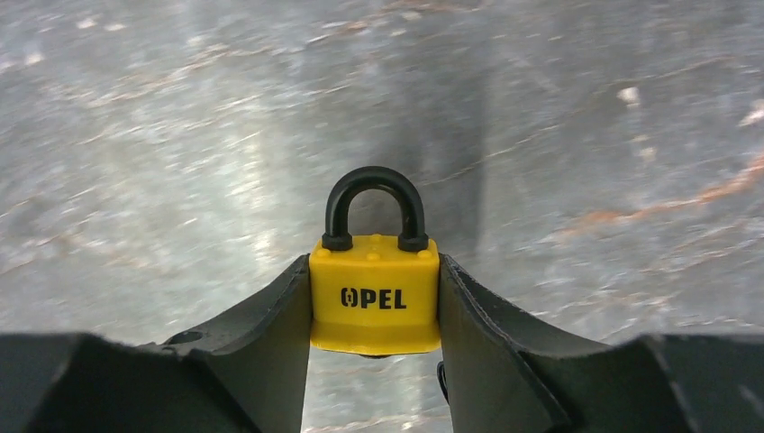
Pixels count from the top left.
Depth to the padlock, please.

Approx. 0.127 m

Judging by the image, how wide do you think the padlock is?

Approx. 0.043 m

Need to know how long the padlock is before moving on.

Approx. 0.064 m

